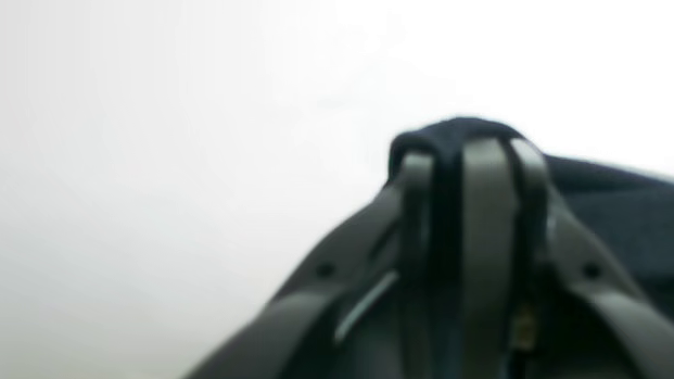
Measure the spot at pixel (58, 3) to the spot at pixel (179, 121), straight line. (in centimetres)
11.3
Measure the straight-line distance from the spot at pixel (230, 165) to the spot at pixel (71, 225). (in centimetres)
14.2
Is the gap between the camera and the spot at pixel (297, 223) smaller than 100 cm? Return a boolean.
True
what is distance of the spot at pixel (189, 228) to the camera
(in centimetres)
57.3
